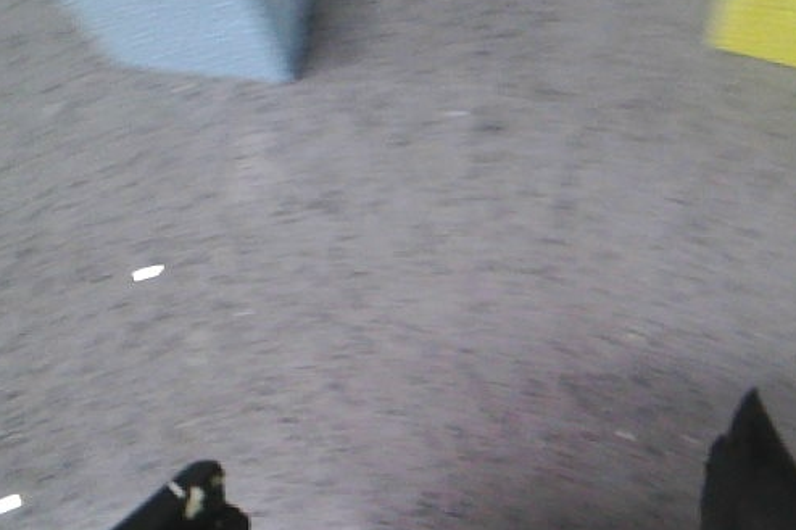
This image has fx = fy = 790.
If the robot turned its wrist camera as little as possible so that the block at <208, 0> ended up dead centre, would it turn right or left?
left

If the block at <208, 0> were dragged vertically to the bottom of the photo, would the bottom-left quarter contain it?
yes

